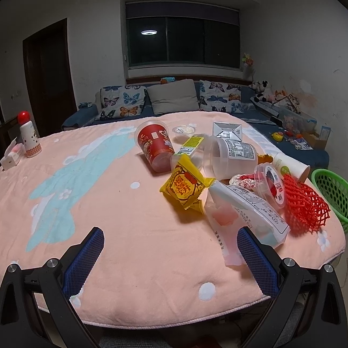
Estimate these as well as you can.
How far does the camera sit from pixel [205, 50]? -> 234.7 cm.
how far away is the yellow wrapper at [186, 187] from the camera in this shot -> 24.2 cm.
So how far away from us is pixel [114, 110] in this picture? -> 177.3 cm.
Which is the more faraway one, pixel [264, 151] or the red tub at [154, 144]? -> Pixel [264, 151].
